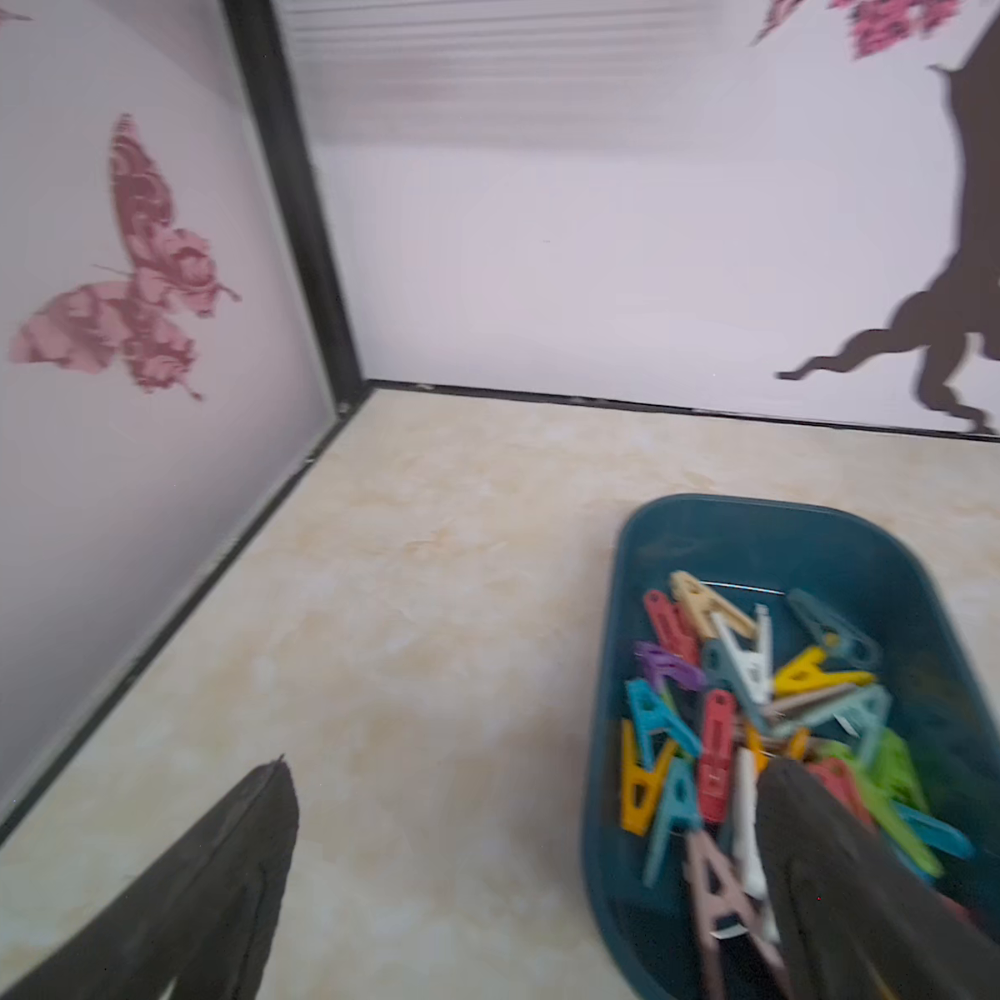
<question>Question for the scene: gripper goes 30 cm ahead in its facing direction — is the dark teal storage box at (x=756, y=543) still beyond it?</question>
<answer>no</answer>
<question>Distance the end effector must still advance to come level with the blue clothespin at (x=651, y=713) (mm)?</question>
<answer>Looks like 143 mm.</answer>
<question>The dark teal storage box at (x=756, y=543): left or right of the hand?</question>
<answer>Right, I think.</answer>
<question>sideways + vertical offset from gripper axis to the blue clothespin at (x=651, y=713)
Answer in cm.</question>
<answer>The in-plane displacement from the gripper axis to the blue clothespin at (x=651, y=713) amounts to 7.1 cm right and 13.9 cm down.</answer>
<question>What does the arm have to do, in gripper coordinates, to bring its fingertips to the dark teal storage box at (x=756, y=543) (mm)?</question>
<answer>The gripper should go 155 mm right, 104 mm down and 238 mm forward.</answer>
